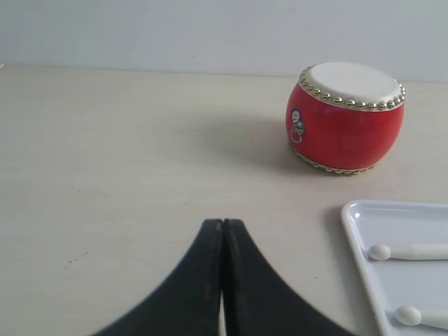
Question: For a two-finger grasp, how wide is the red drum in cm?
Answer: 13.5 centimeters

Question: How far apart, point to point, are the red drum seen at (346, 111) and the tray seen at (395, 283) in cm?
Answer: 17.8 centimeters

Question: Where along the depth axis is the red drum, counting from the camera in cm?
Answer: 38.2 centimeters

